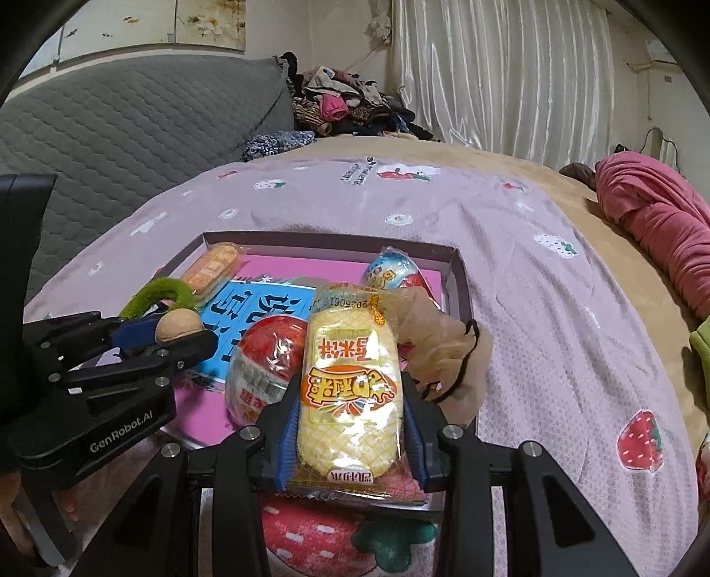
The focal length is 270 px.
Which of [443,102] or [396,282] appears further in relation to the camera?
[443,102]

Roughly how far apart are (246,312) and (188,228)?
0.876ft

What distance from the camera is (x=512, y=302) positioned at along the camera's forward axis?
224 mm

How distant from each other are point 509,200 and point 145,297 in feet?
1.87

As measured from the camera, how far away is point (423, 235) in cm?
30.8

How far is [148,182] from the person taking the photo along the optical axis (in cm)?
57.7

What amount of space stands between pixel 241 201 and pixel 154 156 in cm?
51.1

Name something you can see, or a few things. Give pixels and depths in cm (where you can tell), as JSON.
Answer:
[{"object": "brown scrunchie", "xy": [444, 337], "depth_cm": 12.9}, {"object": "walnut", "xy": [178, 326], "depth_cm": 14.0}, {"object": "lilac strawberry-print blanket", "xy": [555, 311], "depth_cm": 21.3}, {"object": "grey quilted headboard", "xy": [111, 124]}, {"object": "yellow snack packet", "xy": [349, 382], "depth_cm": 9.8}]

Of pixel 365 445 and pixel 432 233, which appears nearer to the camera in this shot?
pixel 365 445

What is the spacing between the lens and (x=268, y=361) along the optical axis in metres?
0.13

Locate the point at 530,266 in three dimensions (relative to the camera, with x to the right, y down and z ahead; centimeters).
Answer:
(20.7, -5.2, 26.5)

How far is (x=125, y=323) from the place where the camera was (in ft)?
0.44

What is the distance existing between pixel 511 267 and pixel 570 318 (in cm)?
8.9

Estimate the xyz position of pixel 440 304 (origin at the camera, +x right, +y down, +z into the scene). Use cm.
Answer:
(7.5, -0.5, 22.5)

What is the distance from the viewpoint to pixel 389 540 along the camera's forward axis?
102 mm

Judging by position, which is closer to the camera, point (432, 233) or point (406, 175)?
point (432, 233)

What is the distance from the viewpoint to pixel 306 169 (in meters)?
0.58

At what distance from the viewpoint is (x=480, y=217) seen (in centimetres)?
34.3
